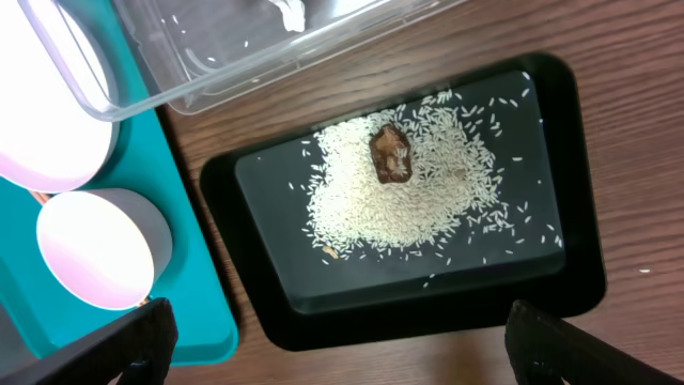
(1) How far does the teal tray near (x=53, y=319) lie from the point of view of this shot in cm?
Solution: 42.6
(2) From the image, estimate how long the black tray near (x=357, y=301) really is. Give it in cm.
Solution: 27.5
(3) Distance of the teal tray near (x=53, y=319) relative to the black tray near (x=357, y=301) in cm?
Solution: 38.8
(4) Give me the width of the black tray near (x=357, y=301), please. Give it in cm.
Solution: 18.9
